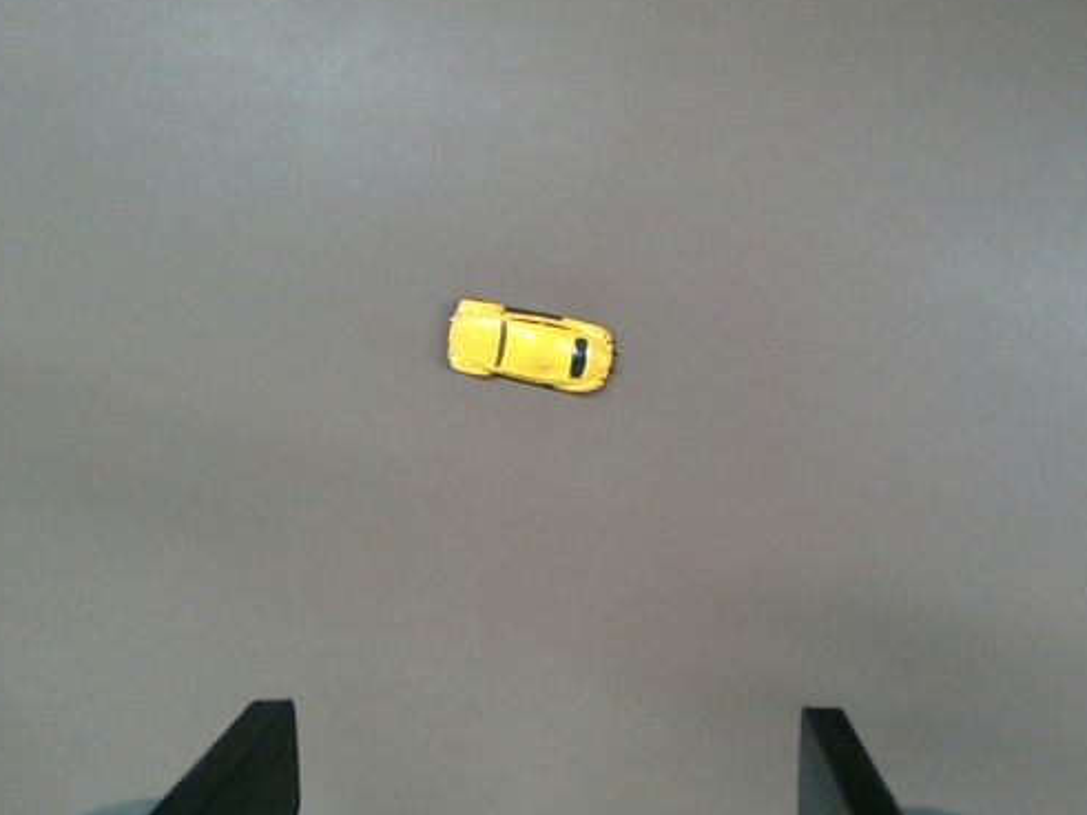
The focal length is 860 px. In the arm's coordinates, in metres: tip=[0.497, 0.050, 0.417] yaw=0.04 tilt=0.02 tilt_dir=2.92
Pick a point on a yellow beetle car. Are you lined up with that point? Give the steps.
Yellow beetle car: pixel (558, 353)
Spot straight below the gripper: (602, 432)
Error right in the image ≈ -0.027 m
Error up in the image ≈ 0.055 m
Image right, in the arm's axes = (cos(yaw), sin(yaw)) = (cos(0.04), sin(0.04)) = (0.999, 0.040)
Image up, in the arm's axes = (-sin(yaw), cos(yaw)) = (-0.040, 0.999)
Move = error right × image right + error up × image up = -0.027 × (0.999, 0.040) + 0.055 × (-0.040, 0.999) = (-0.029, 0.054) m
Target = tip + move = (0.497, 0.050) + (-0.029, 0.054) = (0.468, 0.104) m
Length of the move = √((-0.029)² + 0.054²) = 0.061 m
Lined up (within 0.02 m)? 0.061 ≥ 0.02, so no
